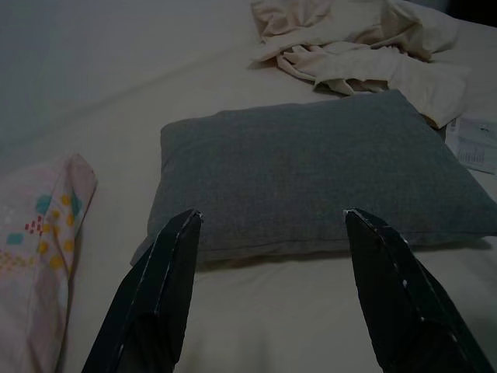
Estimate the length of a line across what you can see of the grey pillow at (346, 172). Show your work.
Real size ~ 35.7 cm
Opposite edges: (158, 186), (459, 164)
Apparent size = sqrt((459 - 158)**2 + (186 - 164)**2) = 302 px
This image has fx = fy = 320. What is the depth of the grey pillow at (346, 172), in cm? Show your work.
Depth = focal length * real size / apparent size = 320 * 35.7 / 302 = 37.8 cm
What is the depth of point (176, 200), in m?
0.35
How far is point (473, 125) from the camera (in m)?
0.58
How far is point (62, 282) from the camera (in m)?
0.38
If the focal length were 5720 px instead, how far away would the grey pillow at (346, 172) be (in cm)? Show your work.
Depth = focal length * real size / apparent size = 5720 * 35.7 / 302 = 676.2 cm
